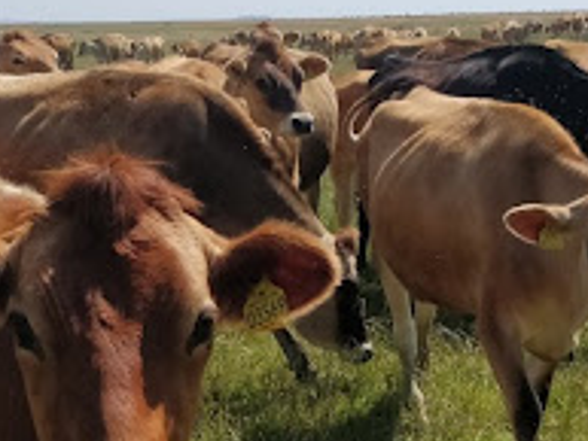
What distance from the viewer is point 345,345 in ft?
23.1

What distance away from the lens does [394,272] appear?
8.29 metres

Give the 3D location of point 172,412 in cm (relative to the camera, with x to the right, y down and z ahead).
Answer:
(-27, 43, 264)

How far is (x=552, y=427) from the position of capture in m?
7.36

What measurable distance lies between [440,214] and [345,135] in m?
6.23

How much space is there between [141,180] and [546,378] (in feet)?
14.0

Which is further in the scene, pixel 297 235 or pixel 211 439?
pixel 211 439

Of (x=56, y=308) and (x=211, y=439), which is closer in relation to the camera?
(x=56, y=308)

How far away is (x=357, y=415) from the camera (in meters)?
7.60

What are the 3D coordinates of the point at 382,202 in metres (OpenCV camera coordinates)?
(0.58, -0.12, 8.18)

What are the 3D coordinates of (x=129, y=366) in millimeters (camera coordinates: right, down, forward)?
(-349, 309, 2516)

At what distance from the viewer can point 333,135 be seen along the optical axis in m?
13.7

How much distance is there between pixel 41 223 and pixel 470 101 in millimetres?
5955

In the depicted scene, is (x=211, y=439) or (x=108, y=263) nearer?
(x=108, y=263)

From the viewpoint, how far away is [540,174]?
22.2ft

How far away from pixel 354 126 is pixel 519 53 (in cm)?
186

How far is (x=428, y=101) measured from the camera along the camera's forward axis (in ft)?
30.0

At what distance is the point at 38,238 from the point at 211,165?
4.79 m

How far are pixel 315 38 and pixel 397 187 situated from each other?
196 ft

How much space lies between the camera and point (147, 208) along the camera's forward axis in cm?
281

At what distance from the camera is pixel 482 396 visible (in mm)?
7943
